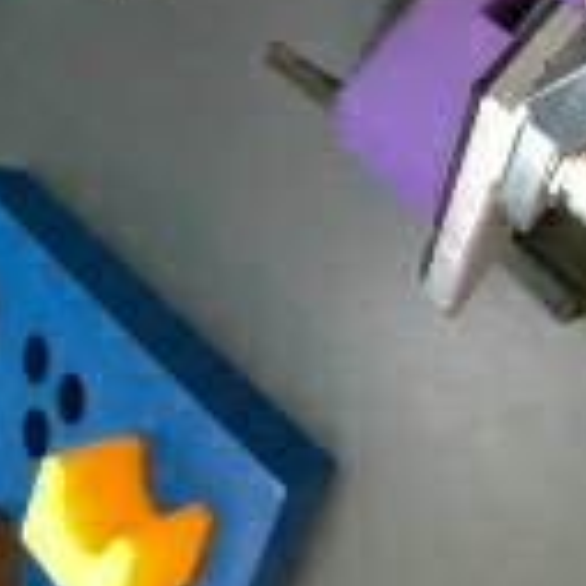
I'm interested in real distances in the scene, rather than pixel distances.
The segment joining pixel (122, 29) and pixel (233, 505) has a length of 8 in.
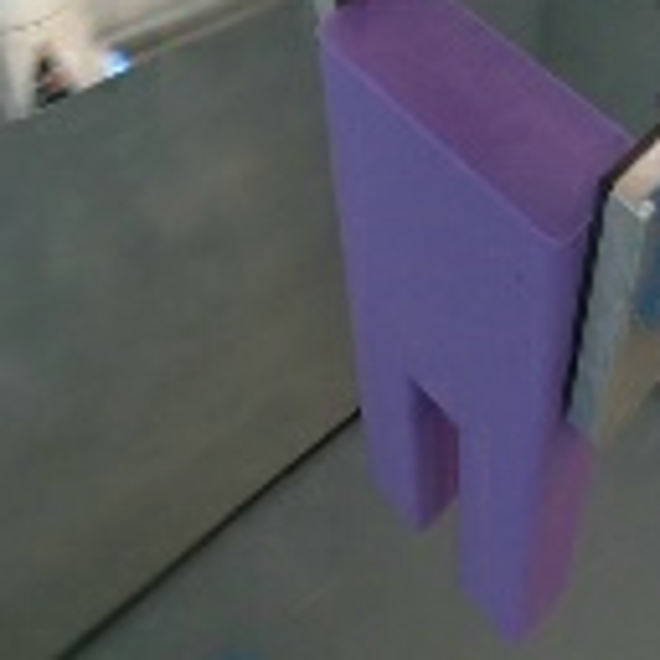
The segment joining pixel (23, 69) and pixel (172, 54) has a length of 5 in.
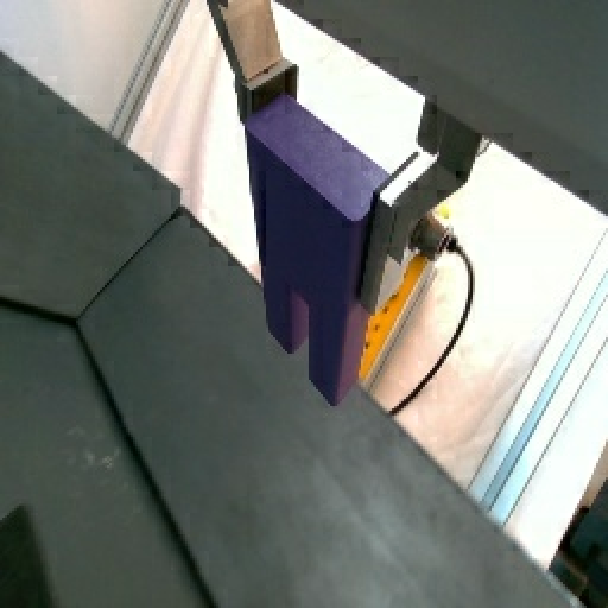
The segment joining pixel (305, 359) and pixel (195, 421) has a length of 5 in.
